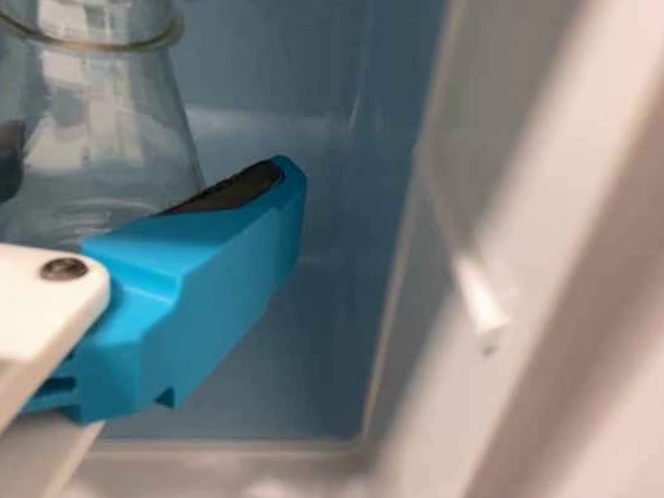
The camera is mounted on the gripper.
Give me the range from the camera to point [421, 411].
around 16.2 cm

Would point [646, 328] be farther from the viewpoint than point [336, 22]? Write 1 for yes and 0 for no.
0

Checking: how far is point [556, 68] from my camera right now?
around 9.1 cm

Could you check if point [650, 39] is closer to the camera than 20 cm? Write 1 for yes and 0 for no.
1

